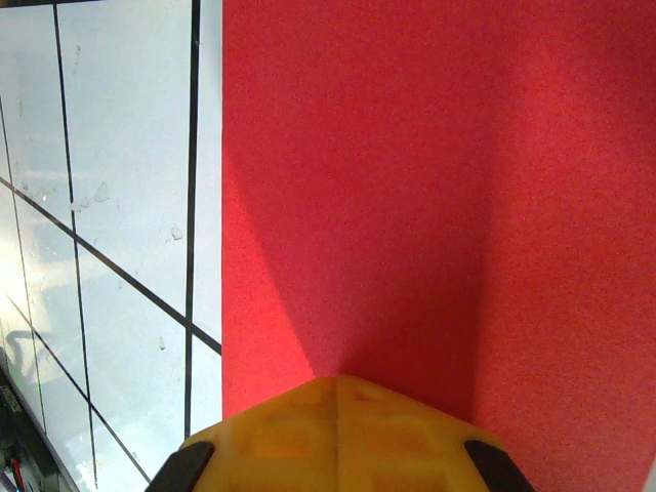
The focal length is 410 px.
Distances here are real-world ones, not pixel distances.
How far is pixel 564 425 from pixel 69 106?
0.658 feet

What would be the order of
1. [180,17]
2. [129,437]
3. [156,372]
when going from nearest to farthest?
[180,17] → [156,372] → [129,437]

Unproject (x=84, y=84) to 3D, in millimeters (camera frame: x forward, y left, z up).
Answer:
(155, 94, 64)

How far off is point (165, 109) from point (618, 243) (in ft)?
0.39

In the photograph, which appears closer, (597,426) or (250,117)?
(597,426)

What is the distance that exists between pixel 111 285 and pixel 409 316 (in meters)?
0.15

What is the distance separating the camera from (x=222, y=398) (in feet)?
0.42

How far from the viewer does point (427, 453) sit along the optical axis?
61mm

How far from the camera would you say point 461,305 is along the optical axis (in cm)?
7.0

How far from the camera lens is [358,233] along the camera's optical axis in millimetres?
81

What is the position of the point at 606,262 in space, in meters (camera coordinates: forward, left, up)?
(0.056, -0.039, -0.002)

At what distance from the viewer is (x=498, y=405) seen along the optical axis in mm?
70

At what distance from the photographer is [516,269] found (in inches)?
2.53

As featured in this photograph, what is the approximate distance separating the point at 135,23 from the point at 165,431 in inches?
5.94

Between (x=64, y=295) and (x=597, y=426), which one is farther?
(x=64, y=295)

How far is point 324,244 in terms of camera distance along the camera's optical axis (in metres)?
0.09

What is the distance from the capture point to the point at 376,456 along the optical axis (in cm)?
6.0
